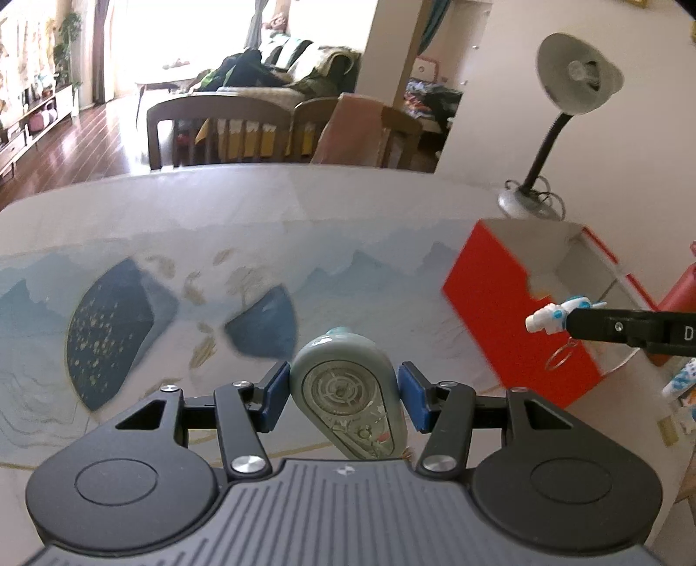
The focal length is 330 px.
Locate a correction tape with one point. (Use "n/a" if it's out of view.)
(x=348, y=392)
